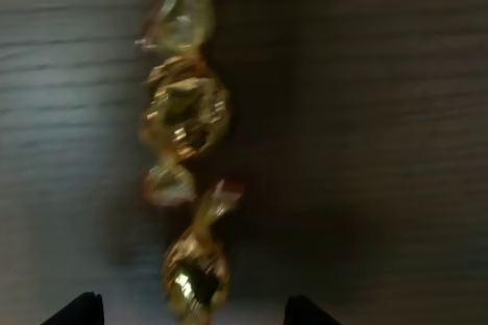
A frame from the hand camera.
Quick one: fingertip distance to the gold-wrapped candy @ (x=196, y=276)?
Close to 0.6 centimeters.
